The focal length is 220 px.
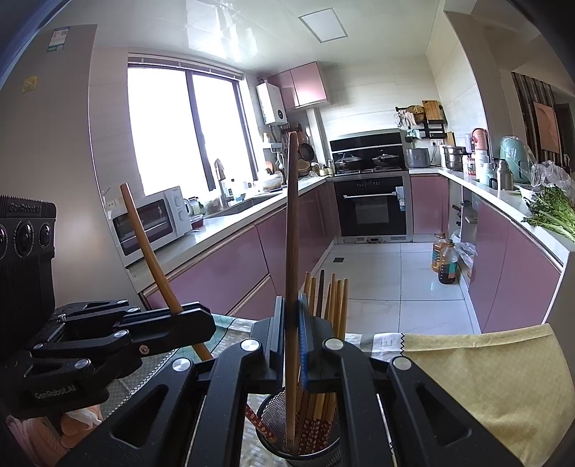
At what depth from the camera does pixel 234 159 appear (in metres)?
2.091

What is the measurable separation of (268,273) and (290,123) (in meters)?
2.231

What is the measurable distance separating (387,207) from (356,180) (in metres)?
0.431

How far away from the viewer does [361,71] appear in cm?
198.7

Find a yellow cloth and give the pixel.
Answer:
(485, 377)

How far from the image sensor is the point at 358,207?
7.506 feet

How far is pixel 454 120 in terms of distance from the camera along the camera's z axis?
151.6cm

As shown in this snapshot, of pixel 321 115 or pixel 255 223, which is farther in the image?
pixel 321 115

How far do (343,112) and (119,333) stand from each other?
9.788 ft

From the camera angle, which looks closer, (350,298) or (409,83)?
(350,298)

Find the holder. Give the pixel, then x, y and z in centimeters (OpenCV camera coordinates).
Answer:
[277,413], at (-1.1, 16.9, 18.0)

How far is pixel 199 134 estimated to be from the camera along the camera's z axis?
1.614 m

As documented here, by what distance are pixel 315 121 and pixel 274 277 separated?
2166 mm

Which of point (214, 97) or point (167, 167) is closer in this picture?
point (167, 167)

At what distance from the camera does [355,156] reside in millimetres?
2296

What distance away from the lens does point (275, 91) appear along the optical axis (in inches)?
85.84

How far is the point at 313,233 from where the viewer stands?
1.996 metres

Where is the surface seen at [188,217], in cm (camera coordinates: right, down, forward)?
(-50.7, -15.7, 103.4)

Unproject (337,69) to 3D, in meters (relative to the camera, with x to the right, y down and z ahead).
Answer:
(0.638, -2.297, 2.087)
